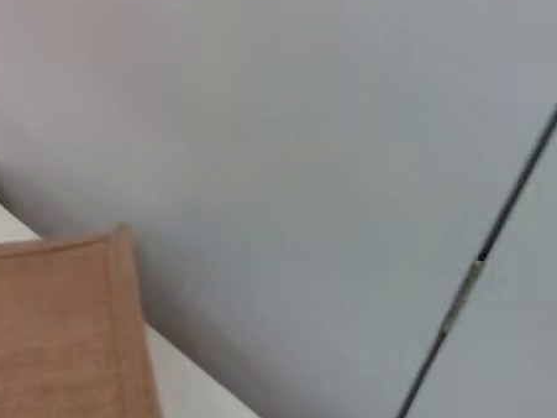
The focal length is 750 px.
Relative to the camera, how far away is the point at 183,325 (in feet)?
1.655

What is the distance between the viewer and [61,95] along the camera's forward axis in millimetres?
488

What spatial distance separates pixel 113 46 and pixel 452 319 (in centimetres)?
24.8

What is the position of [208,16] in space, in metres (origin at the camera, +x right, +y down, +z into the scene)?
(-0.037, -0.101, 0.392)

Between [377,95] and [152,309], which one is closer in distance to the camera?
[377,95]

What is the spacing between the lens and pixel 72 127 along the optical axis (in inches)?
19.48

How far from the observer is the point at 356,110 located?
0.360 metres

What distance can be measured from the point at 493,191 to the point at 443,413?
13.0 cm

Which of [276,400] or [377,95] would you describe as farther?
[276,400]

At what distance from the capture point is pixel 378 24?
0.336 metres

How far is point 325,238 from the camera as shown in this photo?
15.81 inches

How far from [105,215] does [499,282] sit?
27.5cm

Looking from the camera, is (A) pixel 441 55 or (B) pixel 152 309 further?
(B) pixel 152 309

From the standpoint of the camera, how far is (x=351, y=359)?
1.381 feet

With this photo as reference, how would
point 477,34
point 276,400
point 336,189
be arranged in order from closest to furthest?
point 477,34, point 336,189, point 276,400

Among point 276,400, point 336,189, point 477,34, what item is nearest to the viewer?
point 477,34

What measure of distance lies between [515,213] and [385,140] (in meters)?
0.069

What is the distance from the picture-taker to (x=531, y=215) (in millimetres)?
327

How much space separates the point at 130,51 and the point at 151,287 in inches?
6.45

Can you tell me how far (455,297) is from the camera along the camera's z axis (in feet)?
1.195

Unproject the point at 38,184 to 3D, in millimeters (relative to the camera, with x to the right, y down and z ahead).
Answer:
(-172, -17, 543)

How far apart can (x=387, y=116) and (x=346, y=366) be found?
0.153 meters

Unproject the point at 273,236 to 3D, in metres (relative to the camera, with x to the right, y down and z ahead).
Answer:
(-0.003, 0.016, 0.425)
